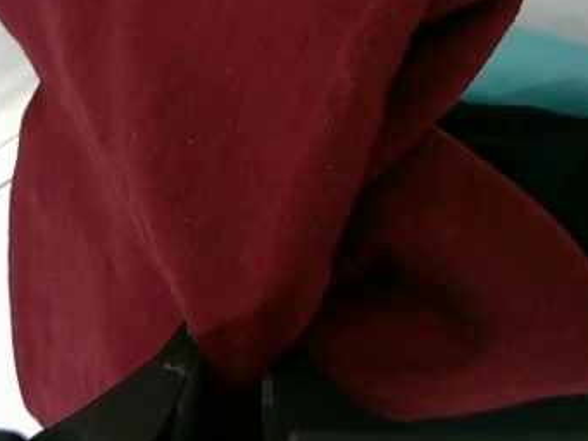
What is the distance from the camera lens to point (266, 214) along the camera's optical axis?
0.357 ft

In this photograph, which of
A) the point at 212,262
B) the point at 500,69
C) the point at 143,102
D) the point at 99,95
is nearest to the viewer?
the point at 212,262

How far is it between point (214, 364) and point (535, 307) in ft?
0.21

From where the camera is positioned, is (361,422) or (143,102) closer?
(361,422)

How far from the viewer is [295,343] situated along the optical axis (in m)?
0.11

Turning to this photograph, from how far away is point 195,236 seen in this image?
4.47 inches

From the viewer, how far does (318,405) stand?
8.6cm

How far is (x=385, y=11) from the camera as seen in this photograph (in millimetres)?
111

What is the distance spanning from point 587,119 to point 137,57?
0.530 feet

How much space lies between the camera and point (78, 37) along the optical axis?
0.565 feet

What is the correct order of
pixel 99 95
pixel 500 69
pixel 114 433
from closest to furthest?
pixel 114 433 → pixel 99 95 → pixel 500 69

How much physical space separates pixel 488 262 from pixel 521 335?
1.6 centimetres

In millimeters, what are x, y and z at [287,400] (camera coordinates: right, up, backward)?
(-1, -23, -87)

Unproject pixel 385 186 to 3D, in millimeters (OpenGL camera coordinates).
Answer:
(17, 6, -128)

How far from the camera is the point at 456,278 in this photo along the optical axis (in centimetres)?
12.9

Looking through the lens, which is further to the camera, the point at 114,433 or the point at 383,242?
the point at 383,242

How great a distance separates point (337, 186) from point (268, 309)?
0.073 ft

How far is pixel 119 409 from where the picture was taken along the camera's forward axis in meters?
0.08

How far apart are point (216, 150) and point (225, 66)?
1.9 centimetres

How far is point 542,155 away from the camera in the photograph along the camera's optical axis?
223mm

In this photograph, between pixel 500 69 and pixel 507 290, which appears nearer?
pixel 507 290

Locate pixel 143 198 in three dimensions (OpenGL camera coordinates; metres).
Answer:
(-0.027, 0.004, -0.123)

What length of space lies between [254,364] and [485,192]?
0.06 meters
